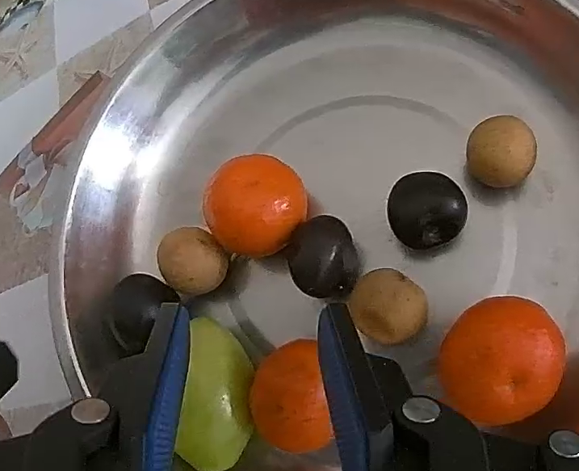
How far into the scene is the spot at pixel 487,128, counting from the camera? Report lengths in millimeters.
157
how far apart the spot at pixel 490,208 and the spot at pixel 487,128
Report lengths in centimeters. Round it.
3
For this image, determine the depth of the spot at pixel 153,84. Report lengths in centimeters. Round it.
20
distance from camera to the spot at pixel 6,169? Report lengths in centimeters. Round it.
24
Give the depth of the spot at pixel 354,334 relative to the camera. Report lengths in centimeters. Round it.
10
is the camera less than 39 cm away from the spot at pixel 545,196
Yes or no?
yes
